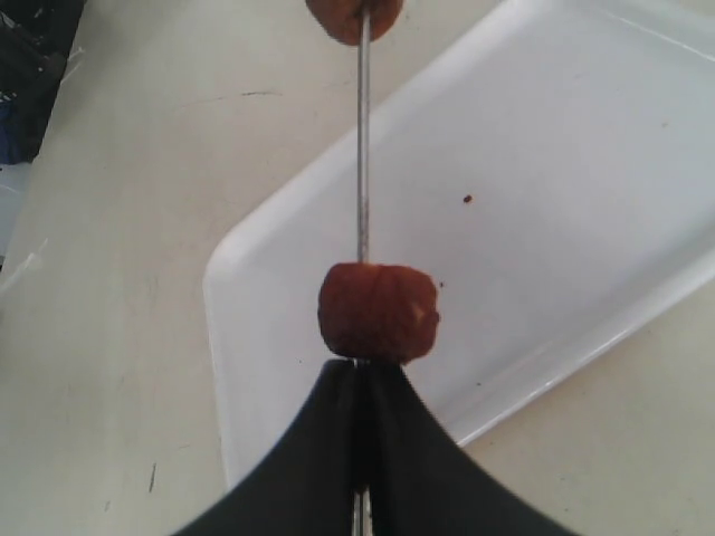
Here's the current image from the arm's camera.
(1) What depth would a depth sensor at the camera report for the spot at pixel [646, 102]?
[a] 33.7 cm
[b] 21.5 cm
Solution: b
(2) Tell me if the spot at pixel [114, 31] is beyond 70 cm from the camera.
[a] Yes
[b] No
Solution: a
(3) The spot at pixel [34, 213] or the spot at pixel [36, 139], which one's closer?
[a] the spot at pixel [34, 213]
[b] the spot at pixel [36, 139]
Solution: a
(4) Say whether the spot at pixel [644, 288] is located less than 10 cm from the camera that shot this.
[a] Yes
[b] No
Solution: b
